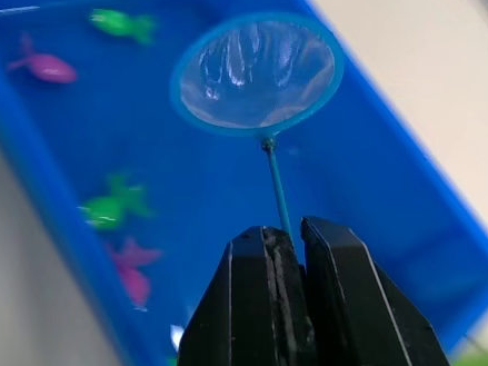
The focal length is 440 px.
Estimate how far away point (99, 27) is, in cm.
25.6
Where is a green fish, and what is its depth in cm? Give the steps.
Location: (113, 22)
Edge pixels: (91, 14), (152, 31)
Apparent size = √((152 − 91)² + (31 − 14)²) = 63 px
True size ≈ 3.6 cm
Distance from the camera = focal length × true size / apparent size = 440 × 3.6 / 63 = 25.1 cm
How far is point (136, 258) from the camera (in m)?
0.21
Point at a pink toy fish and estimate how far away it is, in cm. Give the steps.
Location: (47, 67)
Edge pixels: (23, 55), (75, 79)
Apparent size = √((75 − 23)² + (79 − 55)²) = 57 px
True size ≈ 2.9 cm
Distance from the camera = focal length × true size / apparent size = 440 × 2.9 / 57 = 22.4 cm
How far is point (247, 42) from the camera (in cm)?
19.0
